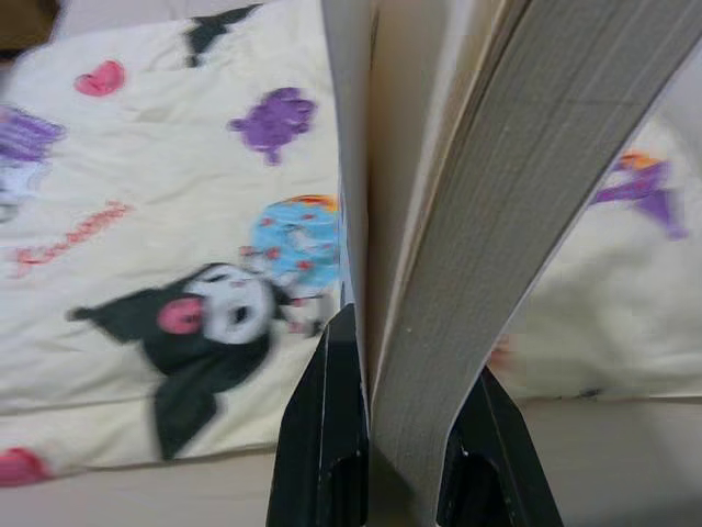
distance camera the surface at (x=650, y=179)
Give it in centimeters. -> 44.9 cm
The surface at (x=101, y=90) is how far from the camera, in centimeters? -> 68.4 cm
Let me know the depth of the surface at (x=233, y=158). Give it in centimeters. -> 57.6 cm
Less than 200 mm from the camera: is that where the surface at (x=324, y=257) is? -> No
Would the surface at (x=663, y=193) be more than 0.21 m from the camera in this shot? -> Yes
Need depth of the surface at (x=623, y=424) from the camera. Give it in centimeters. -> 39.8 cm
